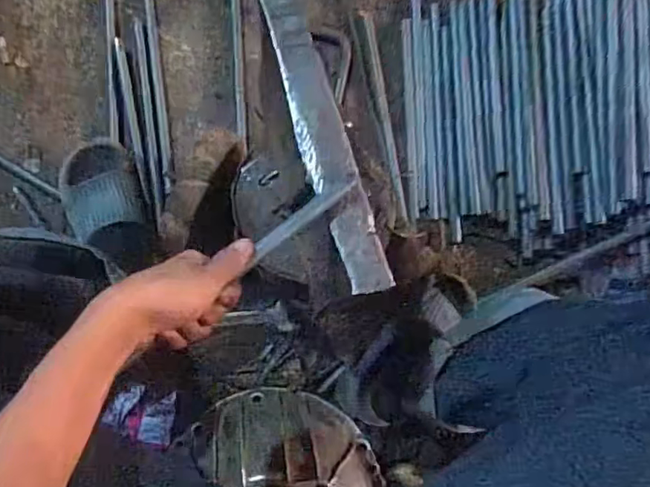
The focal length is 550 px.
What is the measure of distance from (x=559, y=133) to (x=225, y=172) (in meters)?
0.513

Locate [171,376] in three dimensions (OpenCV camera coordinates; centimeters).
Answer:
(-23.1, 19.9, 79.2)

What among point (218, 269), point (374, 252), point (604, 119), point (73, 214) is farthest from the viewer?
point (604, 119)

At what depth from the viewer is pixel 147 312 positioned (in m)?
0.378

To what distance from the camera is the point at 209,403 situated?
2.609ft

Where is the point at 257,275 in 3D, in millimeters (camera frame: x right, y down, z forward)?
(-104, 50, 819)

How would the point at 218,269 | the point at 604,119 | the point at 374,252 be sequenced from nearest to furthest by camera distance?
the point at 218,269 < the point at 374,252 < the point at 604,119

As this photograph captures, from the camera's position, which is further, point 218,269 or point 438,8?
point 438,8

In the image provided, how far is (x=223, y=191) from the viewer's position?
673mm

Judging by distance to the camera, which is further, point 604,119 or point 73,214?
point 604,119

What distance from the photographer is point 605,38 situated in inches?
35.39

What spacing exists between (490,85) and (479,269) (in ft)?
0.922

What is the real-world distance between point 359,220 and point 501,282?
1.522ft

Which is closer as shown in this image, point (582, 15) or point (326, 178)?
point (326, 178)

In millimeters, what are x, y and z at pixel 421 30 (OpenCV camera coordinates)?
(143, -326, 925)

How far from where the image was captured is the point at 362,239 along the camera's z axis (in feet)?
1.661

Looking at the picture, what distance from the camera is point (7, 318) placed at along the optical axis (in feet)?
1.596

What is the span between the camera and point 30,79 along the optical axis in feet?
2.701

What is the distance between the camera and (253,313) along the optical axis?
823 mm

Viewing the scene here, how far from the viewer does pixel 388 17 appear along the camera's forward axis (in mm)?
922

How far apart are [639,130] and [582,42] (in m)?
0.157

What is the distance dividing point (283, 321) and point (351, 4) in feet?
1.665

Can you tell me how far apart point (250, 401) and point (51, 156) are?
470mm
